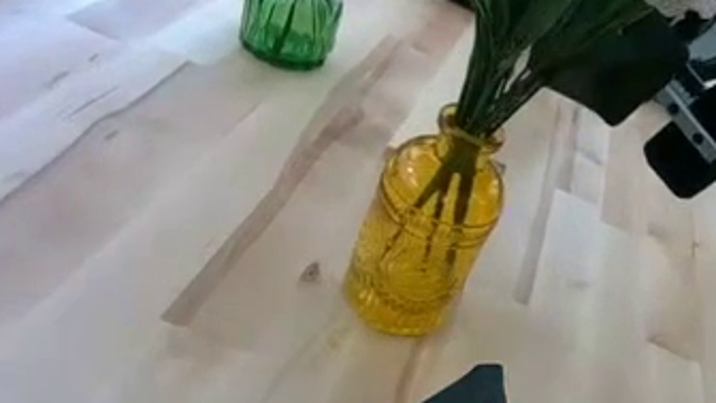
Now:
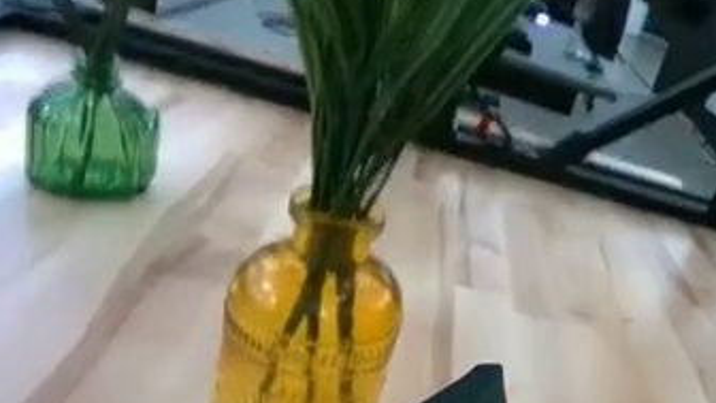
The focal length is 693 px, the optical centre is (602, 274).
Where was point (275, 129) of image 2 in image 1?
[429, 16]
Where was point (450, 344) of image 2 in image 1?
[542, 236]
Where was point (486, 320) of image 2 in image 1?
[575, 223]
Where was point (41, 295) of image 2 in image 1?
[248, 143]
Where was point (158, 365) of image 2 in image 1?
[324, 214]
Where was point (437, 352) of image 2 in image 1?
[531, 240]
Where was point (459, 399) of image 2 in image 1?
on the gripper
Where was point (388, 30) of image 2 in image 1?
[533, 22]
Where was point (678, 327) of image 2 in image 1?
out of view
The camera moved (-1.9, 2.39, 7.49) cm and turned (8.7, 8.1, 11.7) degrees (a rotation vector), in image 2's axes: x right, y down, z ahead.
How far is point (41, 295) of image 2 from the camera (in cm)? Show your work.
Same point in image 1: (248, 143)
Lens distortion: too large to triangulate
Depth ≈ 33.6 cm
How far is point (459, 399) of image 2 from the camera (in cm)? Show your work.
Same point in image 1: it moves with the camera, so can't triangulate
Depth ≈ 9.1 cm
